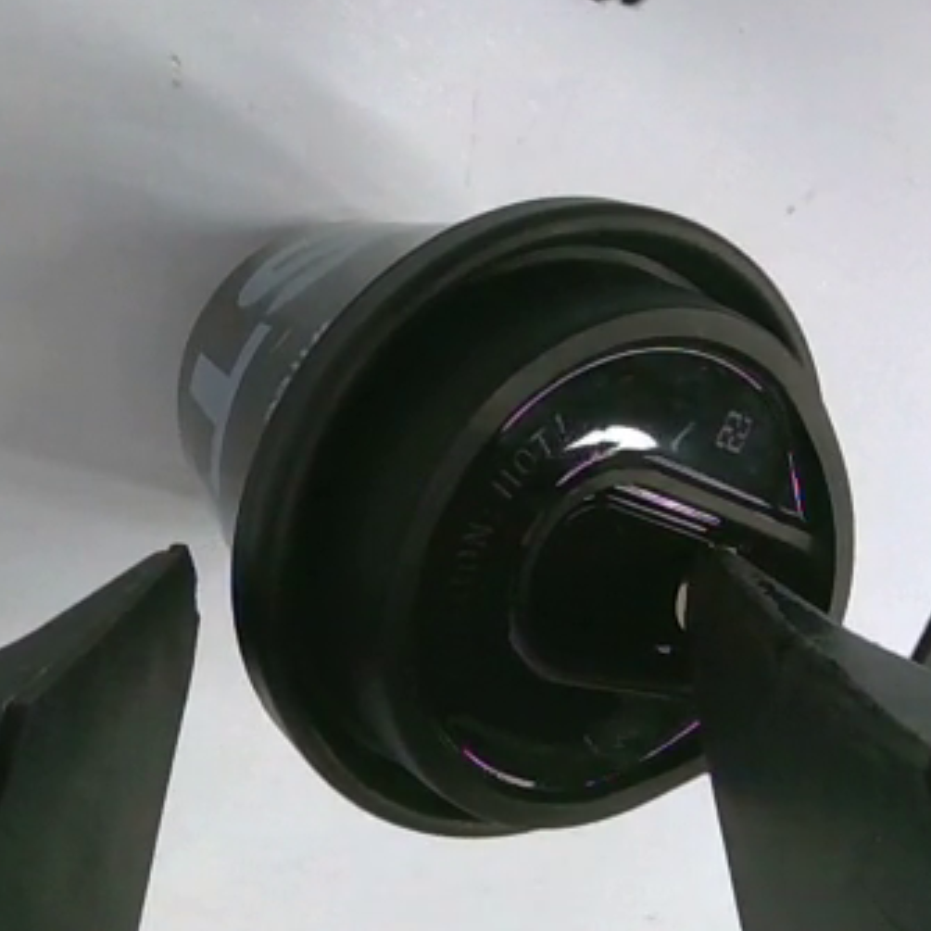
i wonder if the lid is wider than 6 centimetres yes
